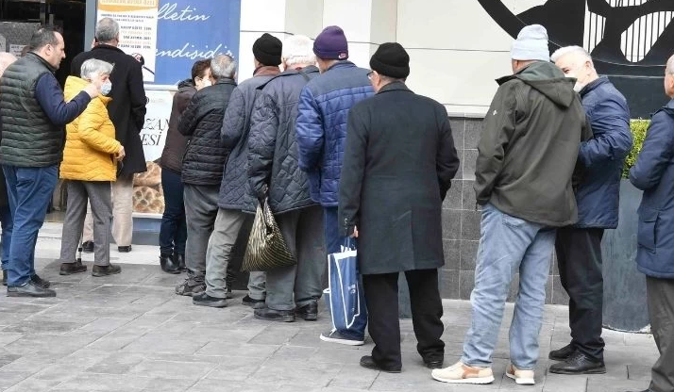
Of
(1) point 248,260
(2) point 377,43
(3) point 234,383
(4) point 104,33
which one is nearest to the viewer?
(3) point 234,383

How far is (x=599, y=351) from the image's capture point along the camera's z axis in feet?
24.4

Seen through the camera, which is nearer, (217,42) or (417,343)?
(417,343)

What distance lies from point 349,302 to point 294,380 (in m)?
1.02

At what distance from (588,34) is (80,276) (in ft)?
18.0

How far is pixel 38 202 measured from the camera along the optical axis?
350 inches

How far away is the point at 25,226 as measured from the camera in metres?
8.89

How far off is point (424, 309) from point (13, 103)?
328 centimetres

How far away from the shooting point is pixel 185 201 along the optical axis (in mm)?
9442

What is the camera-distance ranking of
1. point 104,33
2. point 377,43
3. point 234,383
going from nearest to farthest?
point 234,383, point 104,33, point 377,43

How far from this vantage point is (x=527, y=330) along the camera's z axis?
7.03 meters

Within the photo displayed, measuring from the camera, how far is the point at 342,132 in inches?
308

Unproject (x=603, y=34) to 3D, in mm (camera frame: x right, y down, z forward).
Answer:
(2543, -1546, 12475)

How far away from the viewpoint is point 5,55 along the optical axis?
364 inches

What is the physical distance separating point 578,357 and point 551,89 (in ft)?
5.39

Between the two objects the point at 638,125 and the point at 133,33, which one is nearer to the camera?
the point at 638,125

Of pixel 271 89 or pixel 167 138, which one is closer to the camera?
pixel 271 89

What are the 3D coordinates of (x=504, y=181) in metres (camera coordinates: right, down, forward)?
(0.87, -0.08, 6.80)

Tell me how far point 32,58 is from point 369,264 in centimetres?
309

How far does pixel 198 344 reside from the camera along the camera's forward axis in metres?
7.73

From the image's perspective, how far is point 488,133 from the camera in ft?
22.1

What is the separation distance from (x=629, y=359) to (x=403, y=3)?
19.0 feet

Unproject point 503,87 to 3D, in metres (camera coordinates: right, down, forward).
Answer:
(0.86, -0.57, 6.78)
